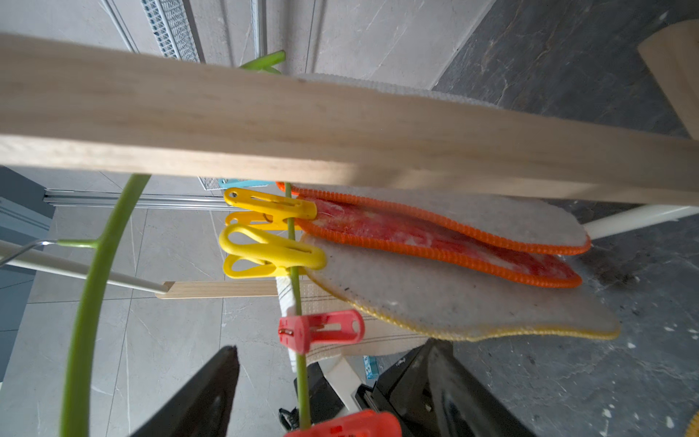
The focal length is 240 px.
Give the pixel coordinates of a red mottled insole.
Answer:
(435, 235)

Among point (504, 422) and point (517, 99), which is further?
point (517, 99)

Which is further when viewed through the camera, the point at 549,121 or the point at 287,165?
the point at 549,121

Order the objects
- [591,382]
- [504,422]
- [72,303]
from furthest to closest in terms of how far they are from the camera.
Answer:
1. [72,303]
2. [591,382]
3. [504,422]

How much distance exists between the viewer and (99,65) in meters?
0.061

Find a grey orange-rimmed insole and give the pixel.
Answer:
(492, 224)

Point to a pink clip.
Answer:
[321,330]

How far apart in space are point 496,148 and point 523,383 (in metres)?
0.312

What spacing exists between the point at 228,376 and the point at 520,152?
0.125 metres

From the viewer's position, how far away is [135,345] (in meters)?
0.678

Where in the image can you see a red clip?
(344, 425)

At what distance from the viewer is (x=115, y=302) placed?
2.291 ft

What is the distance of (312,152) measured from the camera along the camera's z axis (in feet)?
0.218

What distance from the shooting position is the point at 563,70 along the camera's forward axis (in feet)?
0.779

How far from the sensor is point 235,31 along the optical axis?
1.158ft

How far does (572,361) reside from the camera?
0.228m

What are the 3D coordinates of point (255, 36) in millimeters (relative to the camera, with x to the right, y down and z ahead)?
(-114, -240, 344)

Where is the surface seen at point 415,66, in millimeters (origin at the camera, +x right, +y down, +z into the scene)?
(133, -238, 409)

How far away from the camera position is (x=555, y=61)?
0.244m

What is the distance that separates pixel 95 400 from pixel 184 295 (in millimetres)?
516

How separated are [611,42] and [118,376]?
1065 millimetres
